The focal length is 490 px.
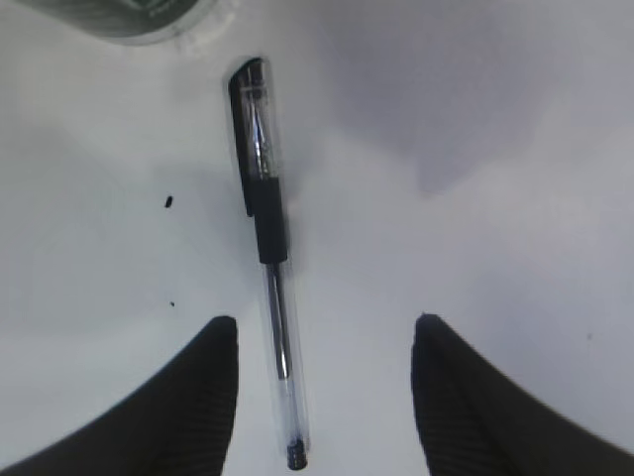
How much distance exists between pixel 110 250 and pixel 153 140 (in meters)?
0.042

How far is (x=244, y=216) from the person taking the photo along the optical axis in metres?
0.172

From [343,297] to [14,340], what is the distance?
0.397 ft

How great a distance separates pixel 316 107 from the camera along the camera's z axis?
16.5 cm

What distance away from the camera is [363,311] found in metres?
0.181

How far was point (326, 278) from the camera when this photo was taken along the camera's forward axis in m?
0.178

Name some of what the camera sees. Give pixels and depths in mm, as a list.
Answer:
- black cap (264, 248): 170 mm

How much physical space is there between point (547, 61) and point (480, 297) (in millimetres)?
84

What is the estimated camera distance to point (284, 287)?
0.177 metres

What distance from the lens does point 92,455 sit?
0.065 m

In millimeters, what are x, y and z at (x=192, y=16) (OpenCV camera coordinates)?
(-40, -66, 158)

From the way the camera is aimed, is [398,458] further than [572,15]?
Yes

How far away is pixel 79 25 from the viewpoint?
157 millimetres

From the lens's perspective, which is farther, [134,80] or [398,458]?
[398,458]

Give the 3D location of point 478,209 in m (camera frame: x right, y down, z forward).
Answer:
(0.058, -0.004, 0.174)

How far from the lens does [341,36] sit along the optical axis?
160 millimetres

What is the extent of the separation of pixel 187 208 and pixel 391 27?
0.302 ft
